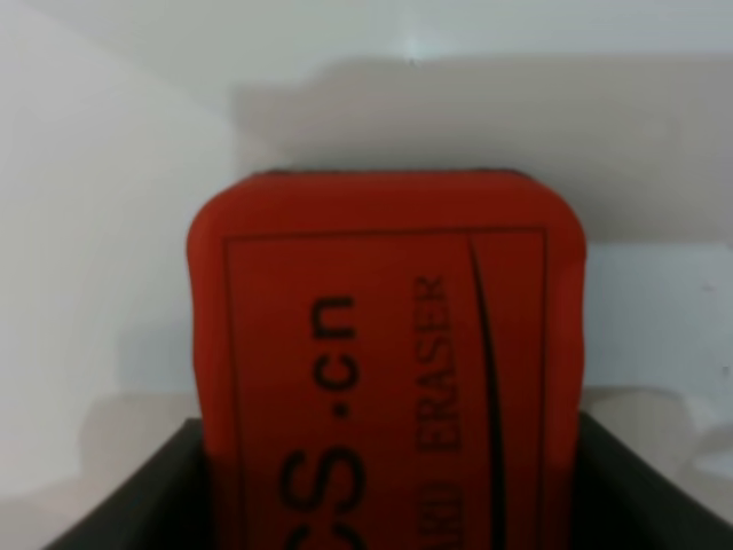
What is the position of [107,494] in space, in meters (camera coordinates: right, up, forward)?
(-0.047, -0.039, 0.126)

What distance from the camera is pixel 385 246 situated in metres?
0.09

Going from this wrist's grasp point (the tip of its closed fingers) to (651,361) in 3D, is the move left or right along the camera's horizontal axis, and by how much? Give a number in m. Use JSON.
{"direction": "right", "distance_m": 0.043}

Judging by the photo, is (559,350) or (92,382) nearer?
(559,350)

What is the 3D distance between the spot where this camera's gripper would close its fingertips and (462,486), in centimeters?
2.3

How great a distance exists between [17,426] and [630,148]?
11.2 cm

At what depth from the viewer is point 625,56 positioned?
103 millimetres

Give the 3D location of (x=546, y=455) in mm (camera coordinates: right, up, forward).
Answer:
(26, -25, 99)

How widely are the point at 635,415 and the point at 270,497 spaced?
0.209 ft

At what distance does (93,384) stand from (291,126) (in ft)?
0.18

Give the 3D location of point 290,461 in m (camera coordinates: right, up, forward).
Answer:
(-0.011, -0.026, 0.098)

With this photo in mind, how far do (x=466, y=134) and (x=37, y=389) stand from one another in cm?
8.4

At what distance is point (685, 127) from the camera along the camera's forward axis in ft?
0.34

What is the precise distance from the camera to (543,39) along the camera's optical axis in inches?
4.08

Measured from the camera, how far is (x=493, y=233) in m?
0.09

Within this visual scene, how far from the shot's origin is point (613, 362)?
0.12 meters

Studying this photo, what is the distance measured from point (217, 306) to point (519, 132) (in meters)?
0.05

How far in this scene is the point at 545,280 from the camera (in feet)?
0.31

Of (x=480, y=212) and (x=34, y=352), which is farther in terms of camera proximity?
(x=34, y=352)

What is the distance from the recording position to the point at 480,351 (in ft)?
0.32

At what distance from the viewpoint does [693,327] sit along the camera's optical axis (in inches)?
4.49

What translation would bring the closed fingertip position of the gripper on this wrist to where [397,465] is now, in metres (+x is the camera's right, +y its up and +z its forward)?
(0.000, 0.004, -0.021)

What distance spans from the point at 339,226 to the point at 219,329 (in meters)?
0.02
